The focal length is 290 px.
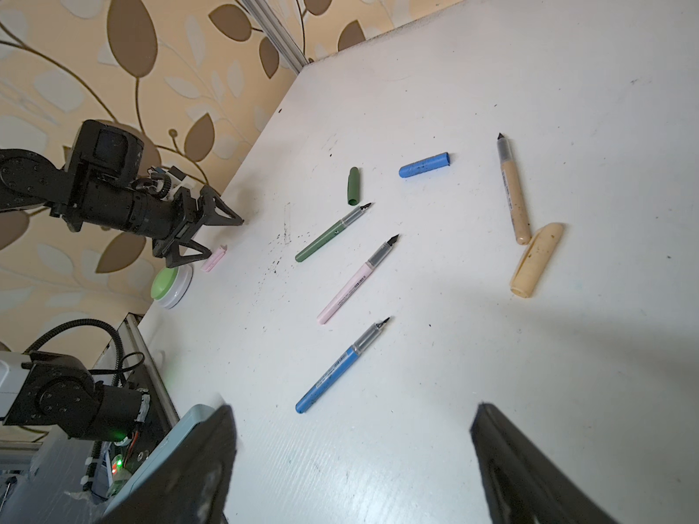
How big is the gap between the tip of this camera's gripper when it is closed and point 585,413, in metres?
0.16

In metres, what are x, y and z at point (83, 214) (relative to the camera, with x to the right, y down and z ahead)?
(-0.337, -0.057, 0.377)

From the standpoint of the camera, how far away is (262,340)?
37.2 cm

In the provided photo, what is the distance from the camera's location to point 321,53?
0.74 m

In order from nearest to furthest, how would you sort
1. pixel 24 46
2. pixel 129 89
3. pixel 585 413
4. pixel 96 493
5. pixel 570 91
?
pixel 585 413 → pixel 570 91 → pixel 96 493 → pixel 24 46 → pixel 129 89

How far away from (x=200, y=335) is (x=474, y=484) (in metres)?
0.42

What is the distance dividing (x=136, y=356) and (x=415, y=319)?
1.771 feet

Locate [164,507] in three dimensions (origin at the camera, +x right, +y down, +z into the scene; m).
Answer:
(-0.038, 0.047, 0.062)

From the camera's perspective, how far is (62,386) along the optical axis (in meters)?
0.35

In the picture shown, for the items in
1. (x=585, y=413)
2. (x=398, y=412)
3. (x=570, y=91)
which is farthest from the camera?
(x=570, y=91)

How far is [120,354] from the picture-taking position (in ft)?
1.75

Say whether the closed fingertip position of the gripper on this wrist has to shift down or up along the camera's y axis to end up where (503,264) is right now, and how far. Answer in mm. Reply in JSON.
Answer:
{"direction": "up", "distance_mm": 46}

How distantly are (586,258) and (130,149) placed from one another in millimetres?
519

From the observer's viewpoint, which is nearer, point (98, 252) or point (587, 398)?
point (587, 398)

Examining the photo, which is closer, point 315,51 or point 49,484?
point 49,484

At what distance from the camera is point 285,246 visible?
1.426 ft

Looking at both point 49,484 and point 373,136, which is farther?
point 49,484

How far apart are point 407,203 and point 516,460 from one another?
27.9cm

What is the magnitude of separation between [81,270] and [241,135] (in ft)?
1.47

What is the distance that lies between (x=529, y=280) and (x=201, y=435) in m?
0.22

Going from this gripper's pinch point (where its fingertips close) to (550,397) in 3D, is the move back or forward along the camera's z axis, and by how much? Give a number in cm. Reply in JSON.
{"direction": "forward", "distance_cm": 8.9}

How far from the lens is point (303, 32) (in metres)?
0.71

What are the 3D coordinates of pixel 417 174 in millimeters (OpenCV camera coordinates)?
(79, -96, 337)

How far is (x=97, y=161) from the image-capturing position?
375 millimetres

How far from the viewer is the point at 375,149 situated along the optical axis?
1.348 ft

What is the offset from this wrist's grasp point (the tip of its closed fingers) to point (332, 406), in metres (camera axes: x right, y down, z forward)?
(-0.016, 0.076, 0.177)

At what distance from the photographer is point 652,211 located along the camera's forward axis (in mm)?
193
